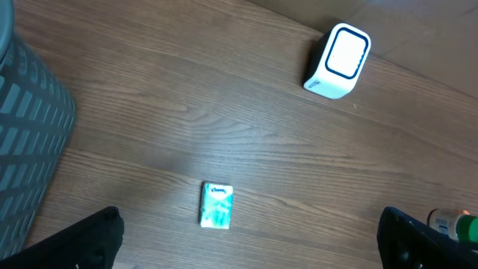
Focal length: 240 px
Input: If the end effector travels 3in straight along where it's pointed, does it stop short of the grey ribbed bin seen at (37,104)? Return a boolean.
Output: True
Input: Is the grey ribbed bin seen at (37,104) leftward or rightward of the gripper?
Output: Left
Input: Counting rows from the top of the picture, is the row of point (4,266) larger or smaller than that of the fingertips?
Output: Larger
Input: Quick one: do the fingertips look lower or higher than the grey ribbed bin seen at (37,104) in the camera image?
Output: Lower
